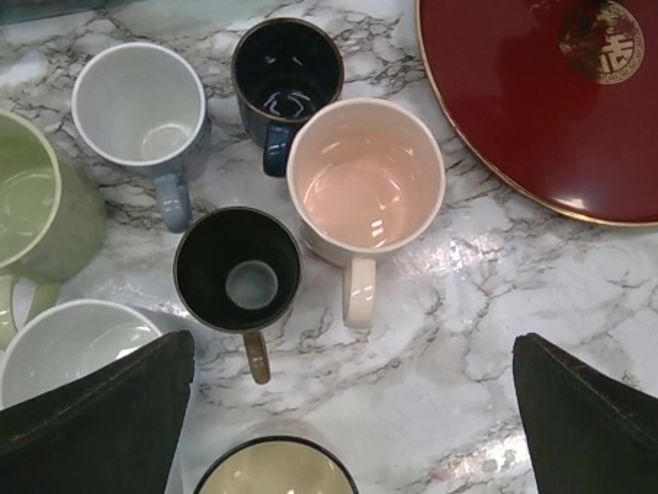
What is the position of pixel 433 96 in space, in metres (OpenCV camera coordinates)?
(0.077, -0.110, 0.417)

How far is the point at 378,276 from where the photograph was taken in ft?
1.288

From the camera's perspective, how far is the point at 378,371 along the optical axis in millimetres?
382

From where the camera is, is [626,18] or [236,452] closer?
[236,452]

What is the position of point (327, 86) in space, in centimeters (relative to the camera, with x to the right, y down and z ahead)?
(0.0, -10.2, 36.8)

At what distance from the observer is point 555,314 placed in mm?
394

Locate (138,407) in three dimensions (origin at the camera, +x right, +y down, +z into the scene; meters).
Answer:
(-0.039, 0.033, 0.118)

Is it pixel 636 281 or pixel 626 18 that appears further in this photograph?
pixel 626 18

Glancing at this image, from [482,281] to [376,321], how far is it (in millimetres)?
81

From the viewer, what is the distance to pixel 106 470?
0.341ft

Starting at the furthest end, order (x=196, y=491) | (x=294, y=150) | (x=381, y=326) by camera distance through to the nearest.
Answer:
(x=381, y=326)
(x=294, y=150)
(x=196, y=491)

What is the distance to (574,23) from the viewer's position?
42.9cm

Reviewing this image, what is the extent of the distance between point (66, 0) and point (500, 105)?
12.09 inches

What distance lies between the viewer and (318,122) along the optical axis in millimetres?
321

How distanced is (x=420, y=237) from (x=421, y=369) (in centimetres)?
9.2

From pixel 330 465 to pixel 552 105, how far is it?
0.991ft

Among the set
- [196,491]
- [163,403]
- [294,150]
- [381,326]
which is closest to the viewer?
[163,403]

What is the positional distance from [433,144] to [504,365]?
169 millimetres

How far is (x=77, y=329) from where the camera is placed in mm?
327

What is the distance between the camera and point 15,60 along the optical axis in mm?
406

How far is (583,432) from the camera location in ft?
0.314

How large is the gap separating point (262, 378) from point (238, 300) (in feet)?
0.268

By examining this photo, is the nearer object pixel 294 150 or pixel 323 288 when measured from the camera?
pixel 294 150
